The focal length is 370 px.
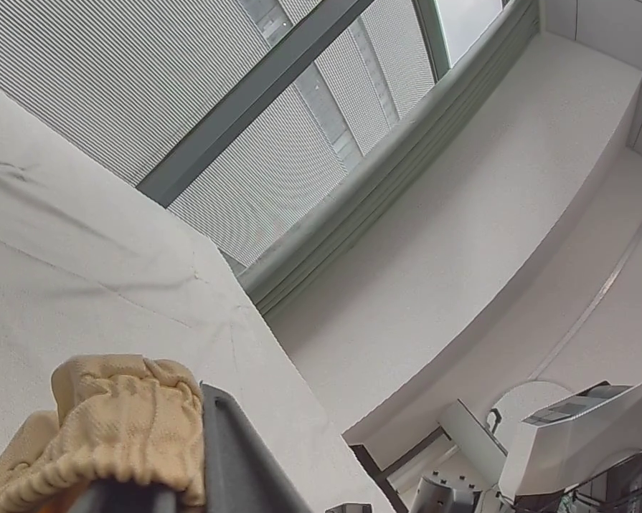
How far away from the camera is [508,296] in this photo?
7.146 ft

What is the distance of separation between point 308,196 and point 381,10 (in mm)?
963

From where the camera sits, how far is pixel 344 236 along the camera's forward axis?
211.7 centimetres

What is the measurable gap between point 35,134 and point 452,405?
233.8cm

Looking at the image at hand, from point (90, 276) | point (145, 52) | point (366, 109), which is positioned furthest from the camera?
point (366, 109)

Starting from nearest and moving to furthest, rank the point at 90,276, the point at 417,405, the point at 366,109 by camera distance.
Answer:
1. the point at 90,276
2. the point at 366,109
3. the point at 417,405

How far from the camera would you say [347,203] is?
76.48 inches

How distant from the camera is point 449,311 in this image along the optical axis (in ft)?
6.528

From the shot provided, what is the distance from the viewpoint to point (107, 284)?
56.9 cm

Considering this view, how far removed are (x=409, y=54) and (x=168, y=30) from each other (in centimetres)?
128.7

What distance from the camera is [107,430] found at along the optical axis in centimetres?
5.7

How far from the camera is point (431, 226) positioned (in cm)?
216.3

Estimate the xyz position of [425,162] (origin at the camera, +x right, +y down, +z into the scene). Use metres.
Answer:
(0.631, -0.530, 2.219)

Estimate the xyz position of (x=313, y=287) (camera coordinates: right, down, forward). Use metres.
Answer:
(-0.037, 0.178, 2.216)

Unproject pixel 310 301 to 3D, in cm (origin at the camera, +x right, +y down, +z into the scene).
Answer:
(-5.6, 25.9, 219.6)

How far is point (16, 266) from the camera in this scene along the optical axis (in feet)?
1.233

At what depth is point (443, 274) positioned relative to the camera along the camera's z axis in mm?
2062

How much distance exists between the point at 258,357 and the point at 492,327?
2007mm

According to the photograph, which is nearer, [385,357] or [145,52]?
[145,52]

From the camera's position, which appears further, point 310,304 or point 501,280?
point 310,304

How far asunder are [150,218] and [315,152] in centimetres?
93.2

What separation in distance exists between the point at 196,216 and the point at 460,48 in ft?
6.167

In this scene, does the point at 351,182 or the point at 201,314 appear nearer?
the point at 201,314
